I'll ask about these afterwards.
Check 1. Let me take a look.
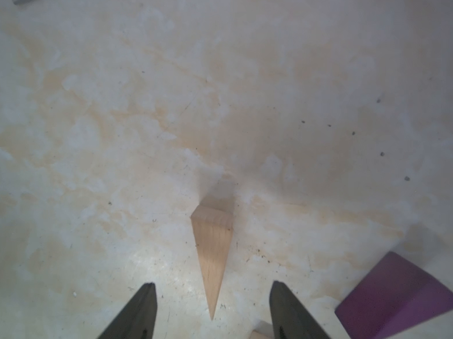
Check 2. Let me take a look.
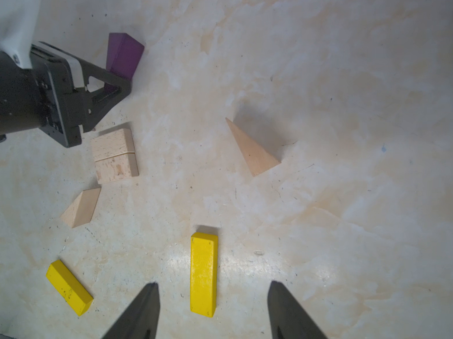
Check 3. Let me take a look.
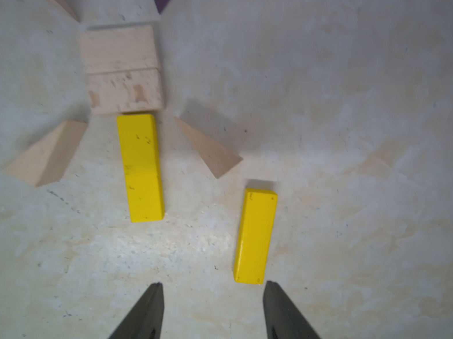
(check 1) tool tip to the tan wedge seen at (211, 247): 3 centimetres.
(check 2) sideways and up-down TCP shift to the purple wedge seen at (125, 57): 11 centimetres to the left, then 10 centimetres up.
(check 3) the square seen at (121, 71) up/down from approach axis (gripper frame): 9 centimetres up.
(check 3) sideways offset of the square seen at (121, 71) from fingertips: 8 centimetres to the left.
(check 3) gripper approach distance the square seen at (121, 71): 11 centimetres.
